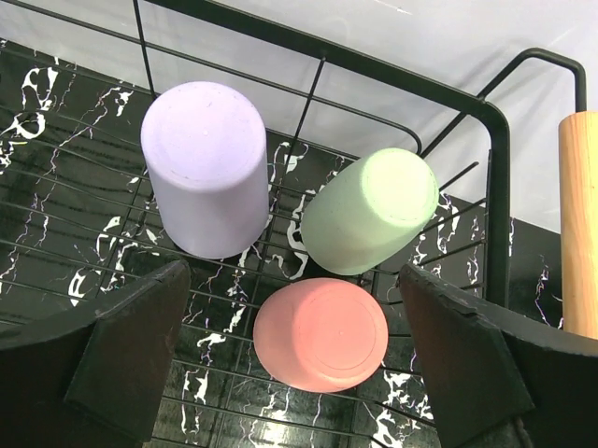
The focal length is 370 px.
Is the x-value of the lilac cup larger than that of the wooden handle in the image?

No

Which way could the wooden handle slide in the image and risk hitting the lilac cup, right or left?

Left

